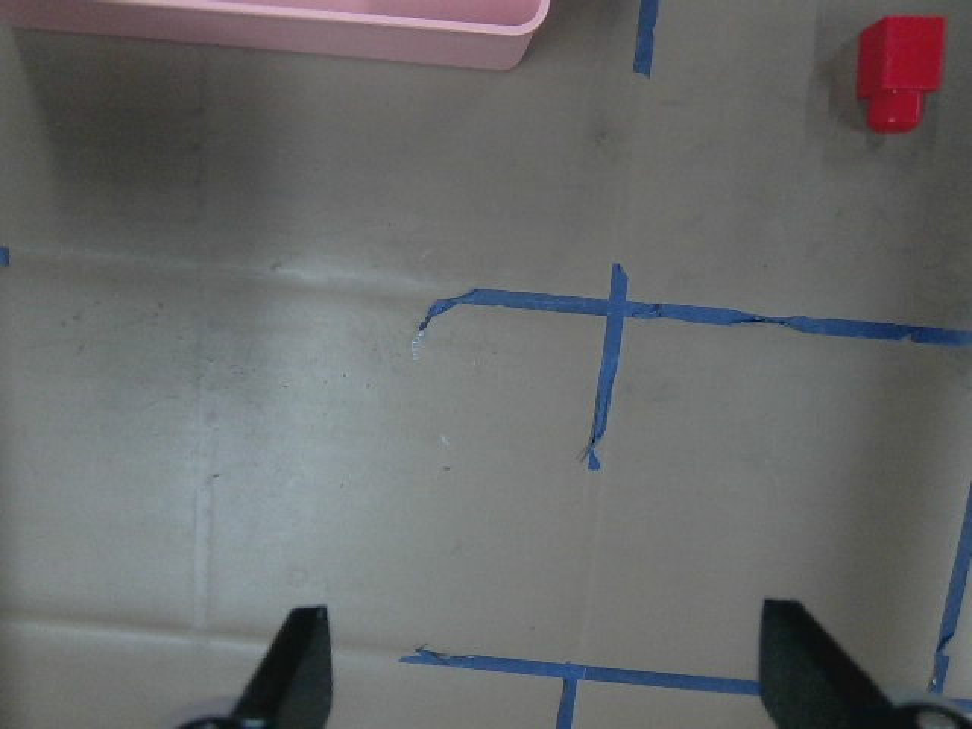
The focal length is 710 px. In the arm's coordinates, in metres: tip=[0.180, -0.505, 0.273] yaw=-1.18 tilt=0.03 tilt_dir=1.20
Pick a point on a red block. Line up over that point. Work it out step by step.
Red block: at (902, 49)
Going straight down, the gripper lands at: (519, 416)
Offset right in the picture ≈ 0.207 m
Offset up in the picture ≈ 0.201 m
Picture right, in the arm's axes = (cos(yaw), sin(yaw)) = (cos(-1.18), sin(-1.18)) = (0.381, -0.925)
Picture up, in the arm's axes = (-sin(yaw), cos(yaw)) = (0.925, 0.381)
Move = offset right × picture right + offset up × picture up = 0.207 × (0.381, -0.925) + 0.201 × (0.925, 0.381) = (0.265, -0.115) m
Goal = tip + move = (0.180, -0.505) + (0.265, -0.115) = (0.445, -0.620) m
Length of the move = √(0.265² + (-0.115)²) = 0.289 m
Already lined up (within 0.02 m)? 0.289 ≥ 0.02, so no
